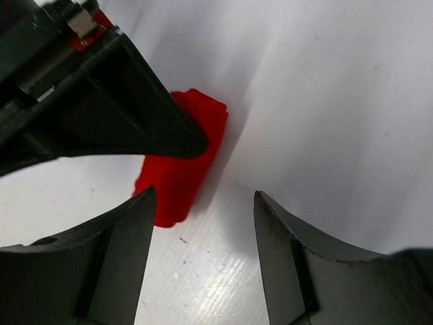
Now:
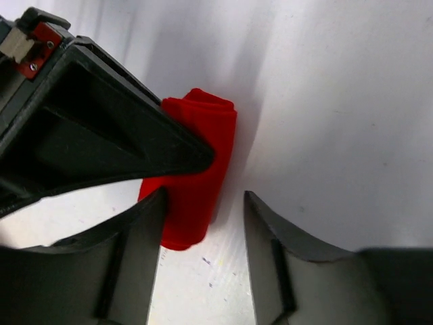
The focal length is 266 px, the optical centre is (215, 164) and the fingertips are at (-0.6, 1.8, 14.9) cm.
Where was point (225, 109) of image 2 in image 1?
[221, 108]
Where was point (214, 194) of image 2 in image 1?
[202, 179]
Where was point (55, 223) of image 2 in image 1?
[18, 202]
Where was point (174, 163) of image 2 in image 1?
[175, 146]
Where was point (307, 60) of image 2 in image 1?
[289, 81]
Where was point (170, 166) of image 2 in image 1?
[171, 148]
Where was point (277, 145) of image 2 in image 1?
[259, 145]
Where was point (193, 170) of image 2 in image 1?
[190, 154]
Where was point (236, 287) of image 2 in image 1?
[208, 263]
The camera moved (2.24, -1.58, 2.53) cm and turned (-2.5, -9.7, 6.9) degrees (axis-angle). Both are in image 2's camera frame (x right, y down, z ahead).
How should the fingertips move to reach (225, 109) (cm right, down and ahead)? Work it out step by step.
In image 1: (221, 108)
Lens distortion: small
Corrected for the turn = (221, 108) rotated by (2.5, 9.7, -6.9) degrees = (259, 92)
Disparity in x = 259 - 225 = 34 px
Pixels from centre = 259 - 215 = 44 px
Depth = (focal length * move right - pixels from centre * move ahead) / disparity = (266 * 2.24 - 44 * 2.53) / 34 = (595.84 - 111.32) / 34 = 484.52 / 34 = 14.3 cm
Right of the camera = (x - centre x) * depth / focal length = (225 - 215) * 14.3 / 266 = 0.5 cm
Down from the camera = (y - centre y) * depth / focal length = (109 - 164) * 14.3 / 266 = -3.0 cm
From the fingertips = (right, down, depth) - fingertips = (0.5, -3.0, 14.3) - (-0.6, 1.8, 14.9) = (1.1, -4.8, -0.6) cm
Is that point where the fingertips would close? no
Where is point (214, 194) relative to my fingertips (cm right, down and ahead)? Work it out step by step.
In image 1: (202, 179)
Lens distortion: small
Corrected for the turn = (202, 179) rotated by (2.5, 9.7, -6.9) degrees = (248, 166)
Disparity in x = 248 - 214 = 34 px
Pixels from centre = 248 - 215 = 33 px
Depth = (focal length * move right - pixels from centre * move ahead) / disparity = (266 * 2.24 - 33 * 2.53) / 34 = (595.84 - 83.49) / 34 = 512.35 / 34 = 15.1 cm
Right of the camera = (x - centre x) * depth / focal length = (214 - 215) * 15.1 / 266 = -0.1 cm
Down from the camera = (y - centre y) * depth / focal length = (194 - 164) * 15.1 / 266 = 1.7 cm
From the fingertips = (right, down, depth) - fingertips = (-0.1, 1.7, 15.1) - (-0.6, 1.8, 14.9) = (0.5, -0.1, 0.2) cm
Is that point where the fingertips would close? yes
